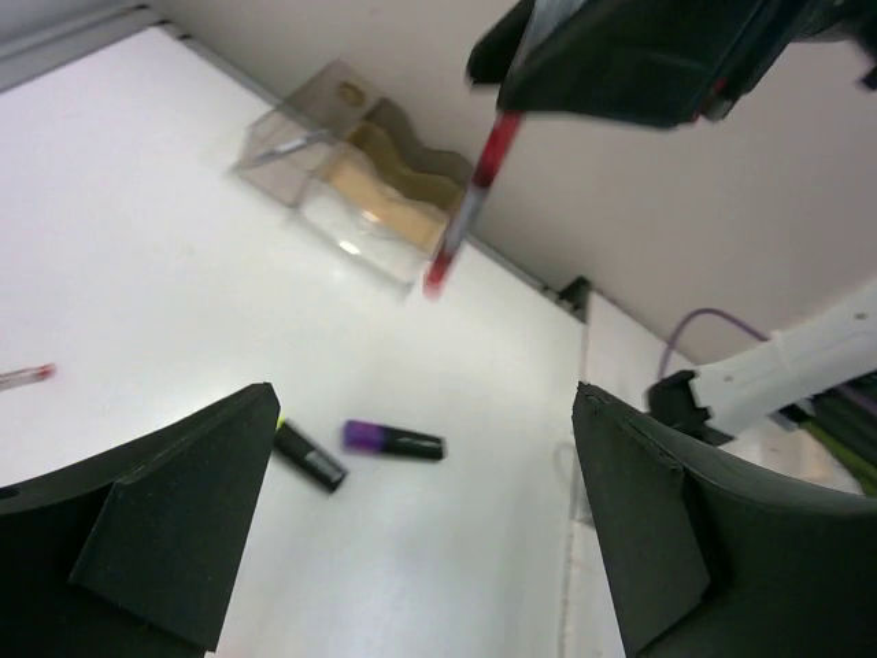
Q1. Should the end effector go left or right so it's aligned with the purple highlighter @ x=363, y=437?
A1. Left, judging by the image.

Q2. Forward distance along the approach axis, fingertips to the purple highlighter @ x=363, y=437? Round it.
A2. 16 centimeters along the approach axis.

